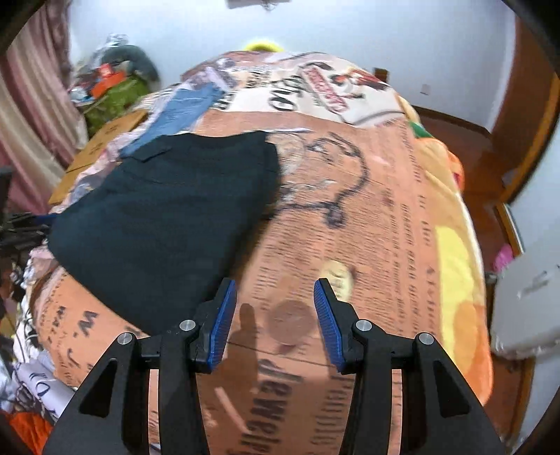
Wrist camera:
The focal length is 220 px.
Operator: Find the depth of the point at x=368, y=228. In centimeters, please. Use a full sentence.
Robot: The distance from the camera to the point at x=368, y=228 is 22.0 cm.
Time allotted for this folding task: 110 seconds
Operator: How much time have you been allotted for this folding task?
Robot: You have been allotted 110 seconds for this folding task.
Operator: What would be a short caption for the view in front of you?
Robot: Dark garment on a printed cover
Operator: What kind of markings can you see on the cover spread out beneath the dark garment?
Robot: It is covered with blocks of newspaper-like print along with larger dark drawings and lettering.
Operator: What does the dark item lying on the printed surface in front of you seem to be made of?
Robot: Soft fabric
